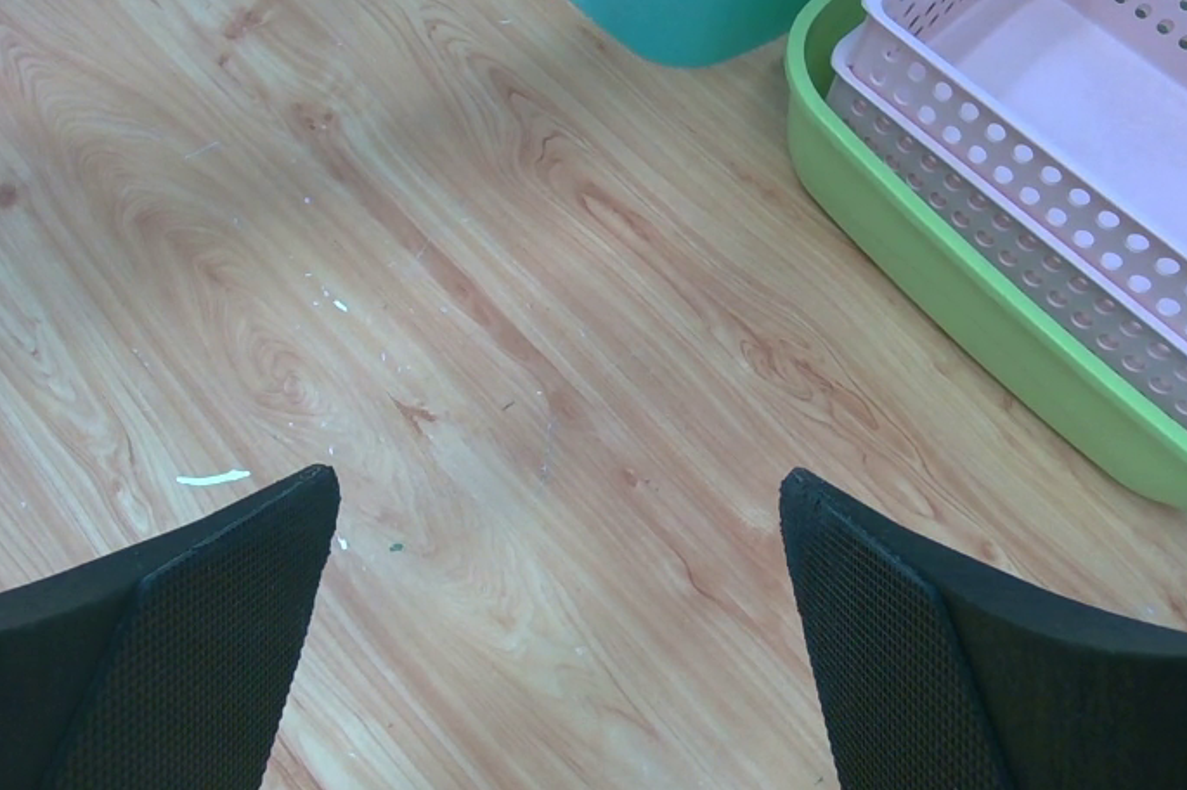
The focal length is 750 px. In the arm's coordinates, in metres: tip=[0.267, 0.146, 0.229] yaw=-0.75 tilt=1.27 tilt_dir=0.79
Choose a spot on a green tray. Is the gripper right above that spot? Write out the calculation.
Green tray: pixel (1018, 343)
Going straight down, the gripper lands at: (532, 611)
Error right in the image: about 0.227 m
Error up in the image: about 0.119 m
Image right, in the arm's axes = (cos(yaw), sin(yaw)) = (cos(-0.75), sin(-0.75)) = (0.732, -0.682)
Image up, in the arm's axes = (-sin(yaw), cos(yaw)) = (0.682, 0.732)
Move = error right * image right + error up * image up = 0.227 * (0.732, -0.682) + 0.119 * (0.682, 0.732) = (0.247, -0.068) m
Target = tip + move = (0.267, 0.146) + (0.247, -0.068) = (0.514, 0.078) m
Length of the move = sqrt(0.247^2 + (-0.068)^2) = 0.256 m
Lined up (within 0.02 m)? 0.256 >= 0.02, so no
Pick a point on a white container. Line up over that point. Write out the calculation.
White container: pixel (1151, 356)
Going straight down, the gripper lands at: (532, 611)
Error right in the image: about 0.273 m
Error up in the image: about 0.104 m
Image right, in the arm's axes = (cos(yaw), sin(yaw)) = (cos(-0.75), sin(-0.75)) = (0.732, -0.682)
Image up, in the arm's axes = (-sin(yaw), cos(yaw)) = (0.682, 0.732)
Move = error right * image right + error up * image up = 0.273 * (0.732, -0.682) + 0.104 * (0.682, 0.732) = (0.271, -0.110) m
Target = tip + move = (0.267, 0.146) + (0.271, -0.110) = (0.538, 0.036) m
Length of the move = sqrt(0.271^2 + (-0.110)^2) = 0.292 m
Lined up to begin with (within 0.02 m)? 0.292 >= 0.02, so no
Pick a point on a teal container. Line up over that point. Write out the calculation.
Teal container: pixel (687, 19)
Going straight down, the gripper lands at: (532, 611)
Error right in the image: about 0.083 m
Error up in the image: about 0.341 m
Image right, in the arm's axes = (cos(yaw), sin(yaw)) = (cos(-0.75), sin(-0.75)) = (0.732, -0.682)
Image up, in the arm's axes = (-sin(yaw), cos(yaw)) = (0.682, 0.732)
Move = error right * image right + error up * image up = 0.083 * (0.732, -0.682) + 0.341 * (0.682, 0.732) = (0.293, 0.193) m
Target = tip + move = (0.267, 0.146) + (0.293, 0.193) = (0.560, 0.339) m
Length of the move = sqrt(0.293^2 + 0.193^2) = 0.351 m
Lined up to begin with (within 0.02 m)? 0.351 >= 0.02, so no
